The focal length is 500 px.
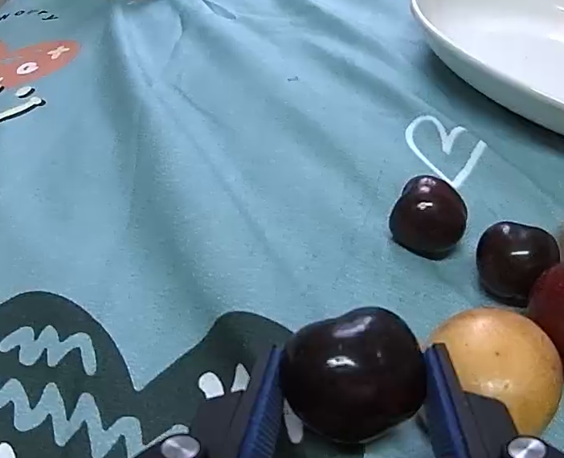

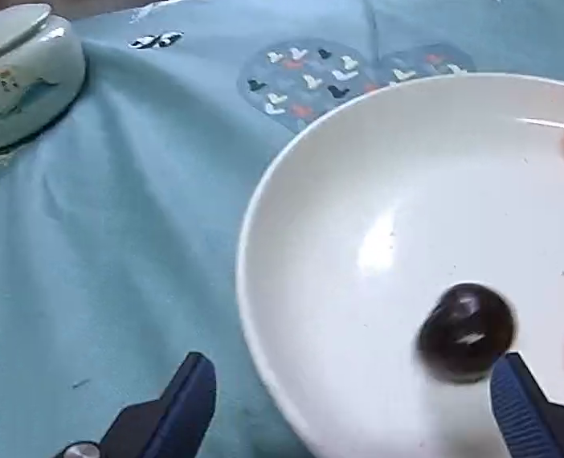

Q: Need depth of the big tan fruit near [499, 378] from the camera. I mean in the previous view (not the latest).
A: around 4.8 inches
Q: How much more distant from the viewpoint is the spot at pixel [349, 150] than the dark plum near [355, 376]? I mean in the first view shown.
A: around 5.0 inches
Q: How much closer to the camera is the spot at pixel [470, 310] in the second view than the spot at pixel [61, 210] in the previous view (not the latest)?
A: 2.1 inches
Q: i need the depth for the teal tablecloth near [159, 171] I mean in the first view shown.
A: around 8.9 inches
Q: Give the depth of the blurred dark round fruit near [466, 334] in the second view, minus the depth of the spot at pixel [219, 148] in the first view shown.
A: -3.3 inches
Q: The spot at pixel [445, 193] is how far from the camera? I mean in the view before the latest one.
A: around 7.3 inches
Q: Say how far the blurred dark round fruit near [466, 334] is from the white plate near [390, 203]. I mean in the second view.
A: around 3.7 inches
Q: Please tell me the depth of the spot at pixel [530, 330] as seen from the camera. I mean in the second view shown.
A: around 6.9 inches
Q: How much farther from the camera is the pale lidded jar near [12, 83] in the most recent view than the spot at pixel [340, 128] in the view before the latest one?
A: 2.9 inches
